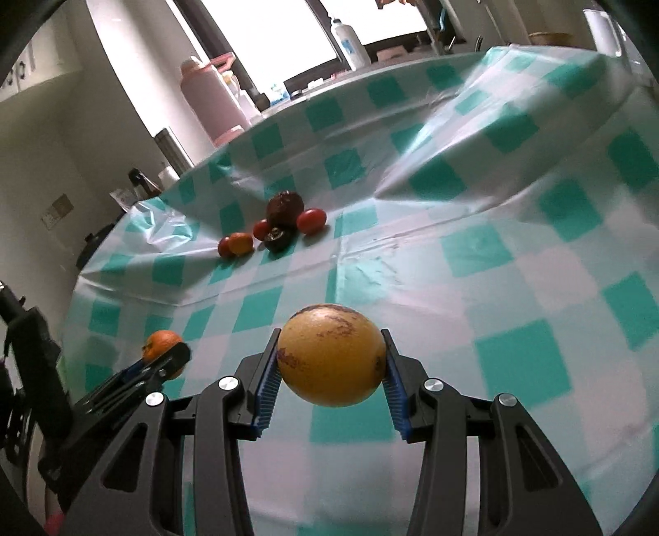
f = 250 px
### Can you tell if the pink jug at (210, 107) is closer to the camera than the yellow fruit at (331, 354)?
no

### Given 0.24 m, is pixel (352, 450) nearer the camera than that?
yes

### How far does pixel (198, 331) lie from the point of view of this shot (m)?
0.293 m

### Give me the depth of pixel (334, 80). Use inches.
30.8 in

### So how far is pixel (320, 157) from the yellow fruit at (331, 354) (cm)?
36.6 cm

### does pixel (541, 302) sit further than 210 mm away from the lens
no

